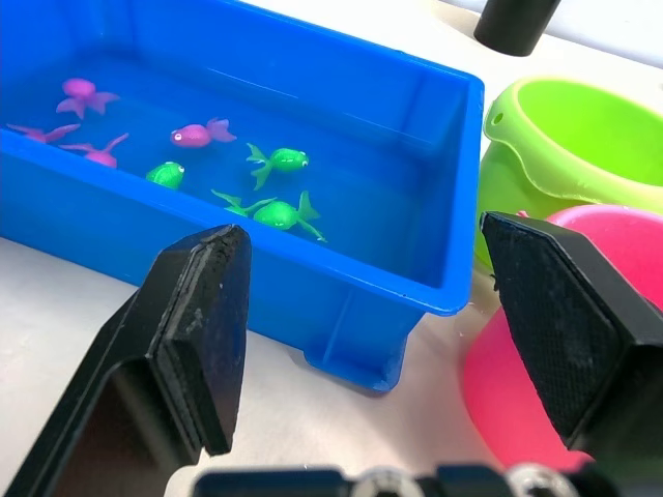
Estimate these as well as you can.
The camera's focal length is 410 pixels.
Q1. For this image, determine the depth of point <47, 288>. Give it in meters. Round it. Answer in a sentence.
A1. Point <47, 288> lies at roughly 0.19 meters from the camera.

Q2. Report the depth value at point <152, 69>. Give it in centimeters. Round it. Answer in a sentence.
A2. The camera is separated from point <152, 69> by 30 centimeters.

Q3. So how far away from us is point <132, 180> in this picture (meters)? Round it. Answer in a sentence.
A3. Measured from the camera, point <132, 180> is 0.14 meters away.

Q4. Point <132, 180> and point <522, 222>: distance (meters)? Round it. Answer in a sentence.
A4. The estimated distance from point <522, 222> to point <132, 180> is 0.12 meters.

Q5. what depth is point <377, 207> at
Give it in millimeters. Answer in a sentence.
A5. Seen from the camera, point <377, 207> lies at a depth of 270 millimeters.

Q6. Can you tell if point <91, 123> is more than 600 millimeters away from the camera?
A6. No

